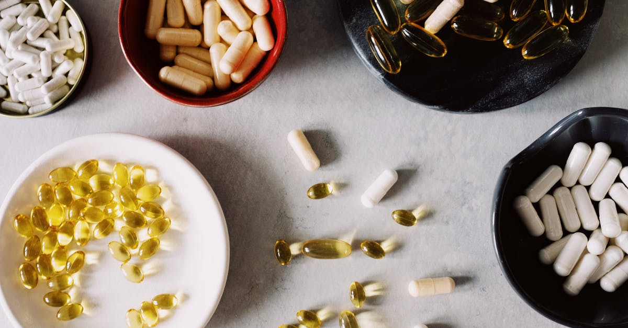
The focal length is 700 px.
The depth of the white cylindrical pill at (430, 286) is 33 cm.
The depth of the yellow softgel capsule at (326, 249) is 33 cm.
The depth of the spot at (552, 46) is 31 cm.
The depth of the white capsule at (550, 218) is 32 cm.
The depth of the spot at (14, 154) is 33 cm.
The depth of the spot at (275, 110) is 33 cm.
